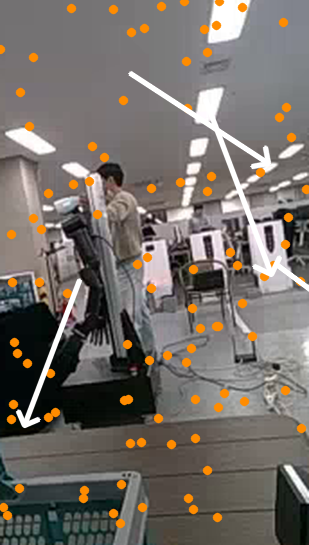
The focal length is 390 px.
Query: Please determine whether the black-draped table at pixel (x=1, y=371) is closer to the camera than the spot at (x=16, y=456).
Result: No.
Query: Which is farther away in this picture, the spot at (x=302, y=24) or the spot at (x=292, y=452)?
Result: It's the spot at (x=302, y=24).
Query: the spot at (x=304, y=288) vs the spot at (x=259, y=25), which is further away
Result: It would be the spot at (x=304, y=288).
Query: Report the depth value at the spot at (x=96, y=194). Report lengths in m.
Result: I'd say 2.36 metres.
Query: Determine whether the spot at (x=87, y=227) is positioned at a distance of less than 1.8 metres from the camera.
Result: No.
